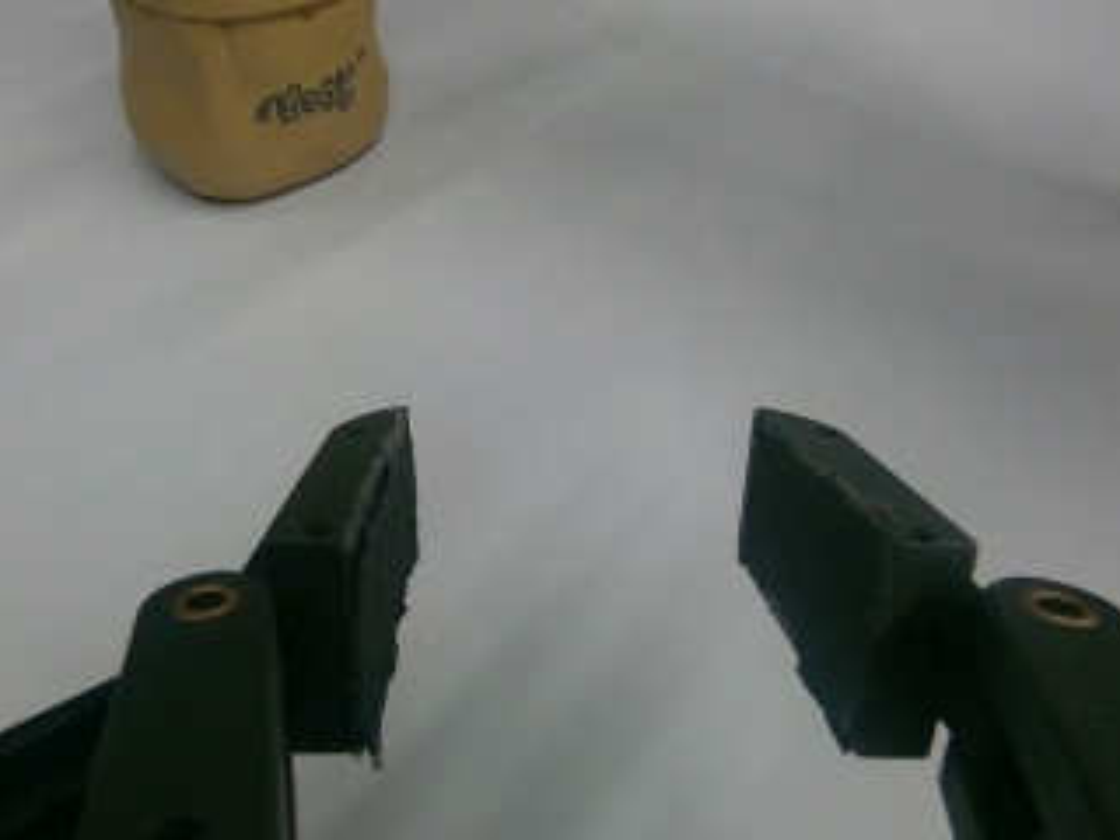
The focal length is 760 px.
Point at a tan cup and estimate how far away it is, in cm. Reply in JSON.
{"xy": [253, 75], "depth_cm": 21.6}
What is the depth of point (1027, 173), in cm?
30.7
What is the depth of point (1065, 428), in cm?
23.1
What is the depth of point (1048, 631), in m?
0.062
